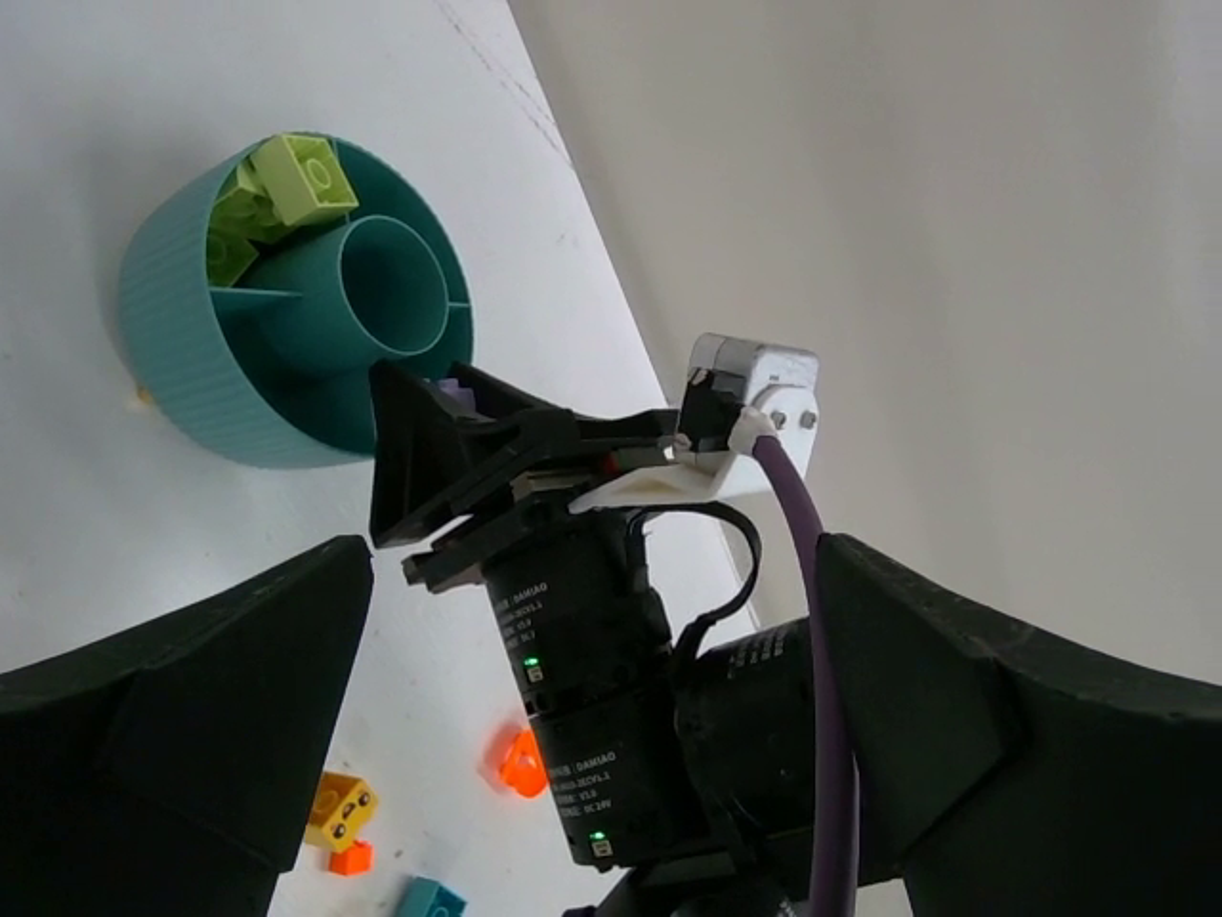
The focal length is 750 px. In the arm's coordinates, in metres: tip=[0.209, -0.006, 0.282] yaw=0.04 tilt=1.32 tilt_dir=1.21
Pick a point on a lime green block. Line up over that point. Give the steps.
Lime green block: pixel (298, 170)
Spot straight below the gripper: (23, 592)
Offset right in the picture ≈ 0.033 m
Offset up in the picture ≈ 0.168 m
Picture right, in the arm's axes = (cos(yaw), sin(yaw)) = (cos(0.04), sin(0.04)) = (0.999, 0.040)
Picture up, in the arm's axes = (-sin(yaw), cos(yaw)) = (-0.040, 0.999)
Move = offset right × picture right + offset up × picture up = 0.033 × (0.999, 0.040) + 0.168 × (-0.040, 0.999) = (0.026, 0.169) m
Goal = tip + move = (0.209, -0.006) + (0.026, 0.169) = (0.235, 0.163) m
Length of the move = √(0.026² + 0.169²) = 0.171 m
Lined up before the move (within 0.02 m)? 0.171 ≥ 0.02, so no
